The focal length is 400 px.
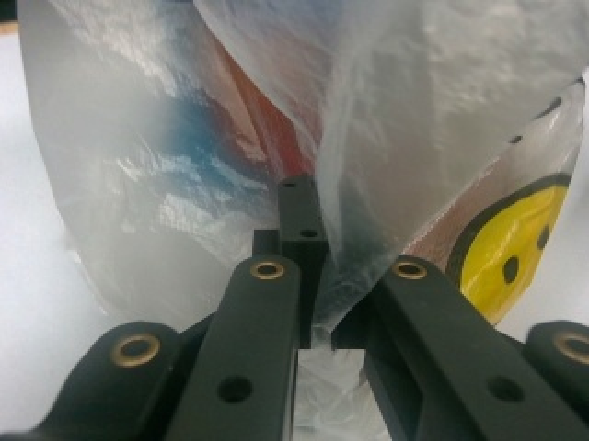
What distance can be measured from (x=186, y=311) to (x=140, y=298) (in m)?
0.023

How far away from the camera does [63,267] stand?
0.639 feet

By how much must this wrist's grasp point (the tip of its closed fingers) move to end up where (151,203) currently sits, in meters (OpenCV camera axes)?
(-0.069, -0.010, 0.060)

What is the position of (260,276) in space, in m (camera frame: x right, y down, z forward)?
(-0.007, 0.011, 0.077)

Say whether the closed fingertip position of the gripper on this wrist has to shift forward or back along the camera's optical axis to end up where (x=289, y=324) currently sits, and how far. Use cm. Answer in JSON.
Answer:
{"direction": "back", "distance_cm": 4.8}

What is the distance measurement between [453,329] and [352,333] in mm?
30

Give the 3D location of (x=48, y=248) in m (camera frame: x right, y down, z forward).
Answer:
(-0.125, 0.015, 0.200)

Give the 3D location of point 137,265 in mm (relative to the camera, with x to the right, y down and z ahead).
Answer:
(-72, 21, 181)

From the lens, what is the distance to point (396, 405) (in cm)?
7.2

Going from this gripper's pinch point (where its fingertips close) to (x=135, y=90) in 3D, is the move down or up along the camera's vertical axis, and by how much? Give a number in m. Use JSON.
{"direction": "up", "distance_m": 0.054}

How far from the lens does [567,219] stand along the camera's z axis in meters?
0.308

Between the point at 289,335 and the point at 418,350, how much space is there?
0.020 m

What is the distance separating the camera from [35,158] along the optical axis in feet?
0.782

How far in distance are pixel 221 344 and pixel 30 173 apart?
22.9 cm

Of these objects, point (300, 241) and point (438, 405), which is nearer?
point (438, 405)

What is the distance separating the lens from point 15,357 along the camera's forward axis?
0.163 metres

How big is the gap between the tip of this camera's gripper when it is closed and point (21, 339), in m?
0.146

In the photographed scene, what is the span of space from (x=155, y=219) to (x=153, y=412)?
132 millimetres

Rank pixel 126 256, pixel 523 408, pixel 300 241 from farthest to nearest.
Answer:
pixel 126 256, pixel 300 241, pixel 523 408

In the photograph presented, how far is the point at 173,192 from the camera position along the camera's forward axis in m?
0.169

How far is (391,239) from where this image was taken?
8.6 centimetres

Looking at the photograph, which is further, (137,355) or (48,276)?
(48,276)

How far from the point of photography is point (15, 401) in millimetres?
153

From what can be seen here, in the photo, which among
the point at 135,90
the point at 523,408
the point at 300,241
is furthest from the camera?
the point at 135,90

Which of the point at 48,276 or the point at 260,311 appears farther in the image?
the point at 48,276

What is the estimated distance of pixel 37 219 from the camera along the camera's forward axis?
0.211m

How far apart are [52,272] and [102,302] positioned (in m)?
0.031
